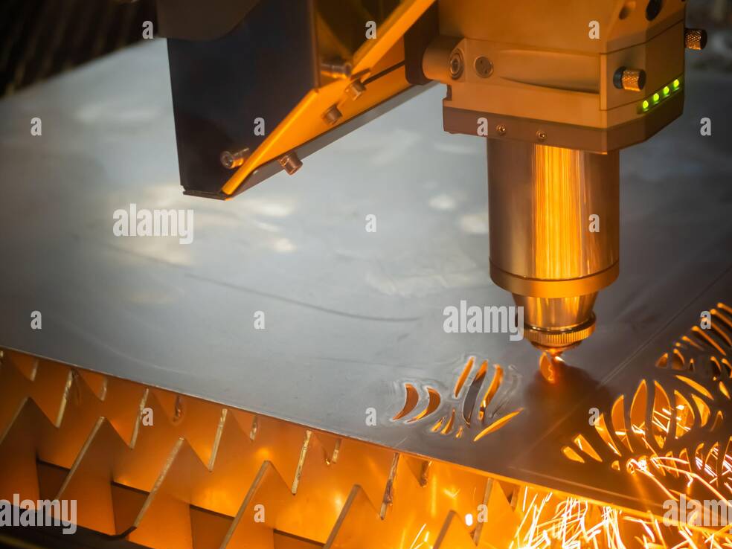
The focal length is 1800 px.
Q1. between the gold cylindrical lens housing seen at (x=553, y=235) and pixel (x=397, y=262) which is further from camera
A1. Pixel (x=397, y=262) is more distant.

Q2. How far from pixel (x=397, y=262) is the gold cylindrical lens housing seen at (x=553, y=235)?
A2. ~0.240 m

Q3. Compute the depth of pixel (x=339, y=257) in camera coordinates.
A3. 1.143 m from the camera.

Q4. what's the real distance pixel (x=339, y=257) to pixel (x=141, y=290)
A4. approx 0.125 m

